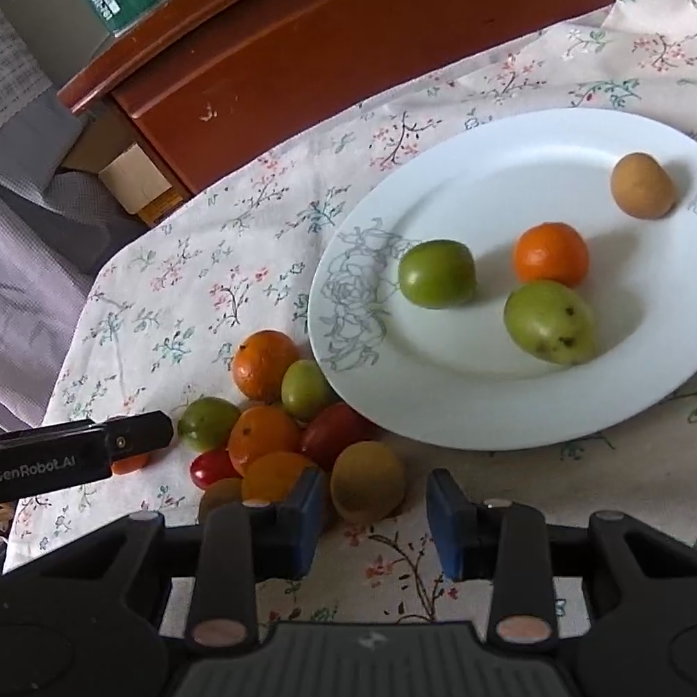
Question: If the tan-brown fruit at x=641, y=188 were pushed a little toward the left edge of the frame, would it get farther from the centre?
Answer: no

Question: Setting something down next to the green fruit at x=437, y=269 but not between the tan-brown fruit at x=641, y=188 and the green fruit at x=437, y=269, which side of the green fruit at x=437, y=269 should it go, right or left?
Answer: left

